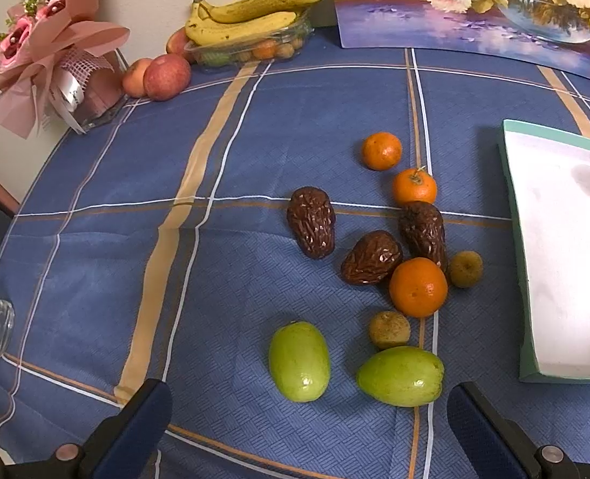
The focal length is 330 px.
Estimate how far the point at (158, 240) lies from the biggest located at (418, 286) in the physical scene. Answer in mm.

230 mm

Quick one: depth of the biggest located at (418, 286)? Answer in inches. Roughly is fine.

7 in

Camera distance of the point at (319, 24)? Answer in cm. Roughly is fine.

47 cm

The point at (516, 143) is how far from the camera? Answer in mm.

256 mm

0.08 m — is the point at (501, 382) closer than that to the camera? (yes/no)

No

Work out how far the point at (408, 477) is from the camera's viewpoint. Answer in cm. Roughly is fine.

15 cm

